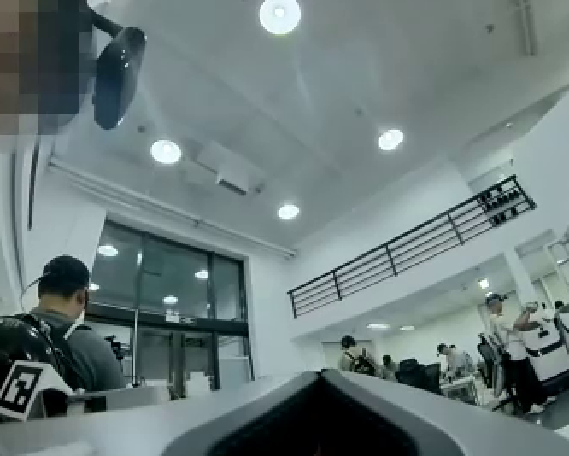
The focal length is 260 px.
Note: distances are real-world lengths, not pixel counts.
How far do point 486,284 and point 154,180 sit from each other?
8.29 metres

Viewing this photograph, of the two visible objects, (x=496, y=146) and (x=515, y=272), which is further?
(x=496, y=146)

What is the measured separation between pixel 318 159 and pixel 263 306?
12.903ft

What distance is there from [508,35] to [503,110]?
1.71 meters

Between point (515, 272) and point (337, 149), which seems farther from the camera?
point (337, 149)

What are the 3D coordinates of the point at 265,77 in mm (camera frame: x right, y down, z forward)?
(-414, -2848, 4602)

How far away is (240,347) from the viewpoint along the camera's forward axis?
5.73 m

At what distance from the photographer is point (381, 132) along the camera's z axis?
5.63m

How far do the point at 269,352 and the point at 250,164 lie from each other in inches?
169.98

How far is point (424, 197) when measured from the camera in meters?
5.29

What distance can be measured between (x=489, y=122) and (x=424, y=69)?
6.458 feet

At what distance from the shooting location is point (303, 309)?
6.74 meters

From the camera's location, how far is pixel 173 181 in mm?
6059

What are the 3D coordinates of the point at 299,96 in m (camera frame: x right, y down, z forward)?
(0.258, -2.668, 4.966)

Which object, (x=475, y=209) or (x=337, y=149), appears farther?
(x=337, y=149)

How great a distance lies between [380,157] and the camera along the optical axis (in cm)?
623.1

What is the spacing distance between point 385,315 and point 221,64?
634.2 centimetres

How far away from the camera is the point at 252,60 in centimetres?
431.7

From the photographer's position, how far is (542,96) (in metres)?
3.73

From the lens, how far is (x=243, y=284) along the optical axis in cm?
673.0

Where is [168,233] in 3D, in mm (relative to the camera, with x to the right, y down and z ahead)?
(-2632, 95, 5720)
